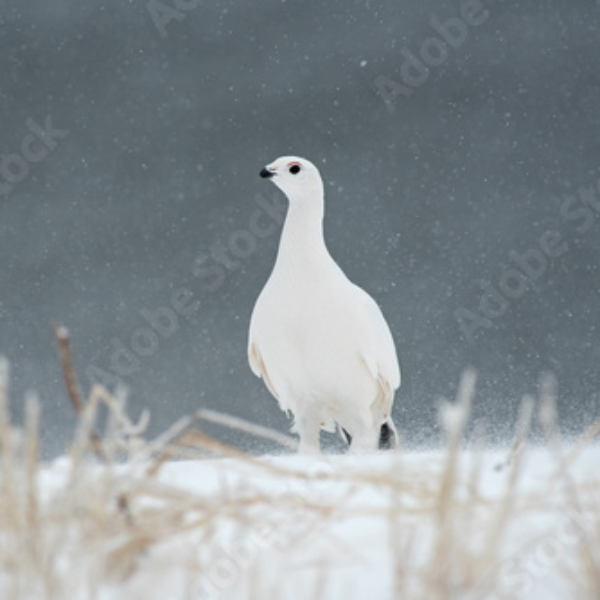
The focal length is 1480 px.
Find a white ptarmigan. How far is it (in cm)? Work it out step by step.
Pixel: (320, 329)
Edge pixels: (277, 160), (352, 448)
Size in pixels = sqrt((352 - 277)^2 + (448 - 160)^2) = 298 px
Physical size ≈ 33.0 cm
Distance from the camera = focal length * physical size / size in pixels = 1480 * 33.0 / 298 = 163.9 cm
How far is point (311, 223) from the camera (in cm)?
166.9
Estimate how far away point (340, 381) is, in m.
1.65
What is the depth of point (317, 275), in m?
1.62
